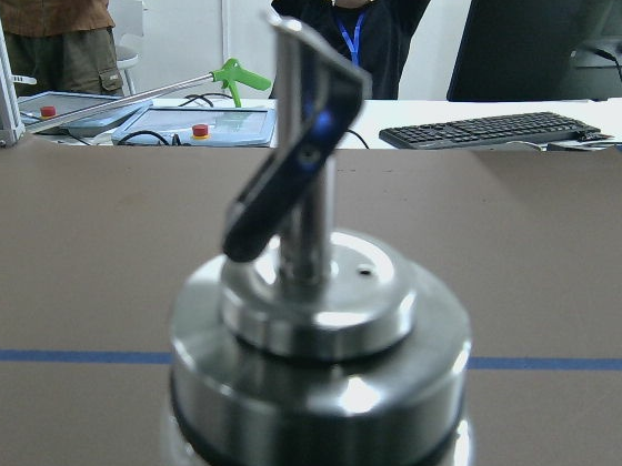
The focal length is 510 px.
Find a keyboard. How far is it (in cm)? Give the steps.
Location: (539, 129)
Opposite edges: (380, 135), (590, 126)
Apparent size = √((590 - 380)² + (135 - 126)²) = 210 px
Physical size ≈ 43.6 cm
Depth = focal length · physical size / apparent size = 510 · 43.6 / 210 = 105.9 cm
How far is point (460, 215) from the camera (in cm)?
49.7
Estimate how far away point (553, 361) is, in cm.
31.7
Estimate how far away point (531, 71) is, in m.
0.743
